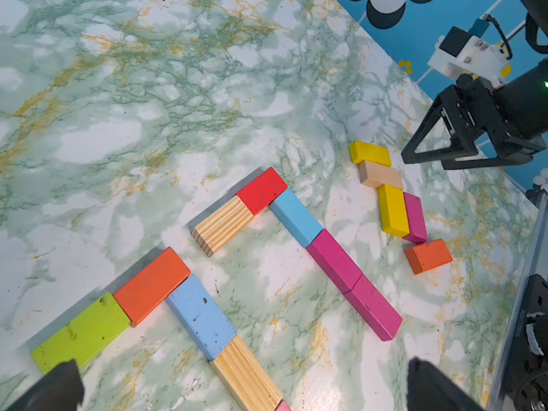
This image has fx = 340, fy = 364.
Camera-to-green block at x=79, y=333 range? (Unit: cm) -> 23.5
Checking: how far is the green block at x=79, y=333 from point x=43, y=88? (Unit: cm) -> 22.9
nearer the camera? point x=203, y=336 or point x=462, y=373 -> point x=203, y=336
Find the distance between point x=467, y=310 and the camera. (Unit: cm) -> 46.4
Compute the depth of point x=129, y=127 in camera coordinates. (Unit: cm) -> 34.0
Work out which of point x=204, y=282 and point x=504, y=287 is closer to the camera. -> point x=204, y=282
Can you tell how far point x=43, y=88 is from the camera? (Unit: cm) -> 31.2
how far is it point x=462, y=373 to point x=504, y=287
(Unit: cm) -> 16.7
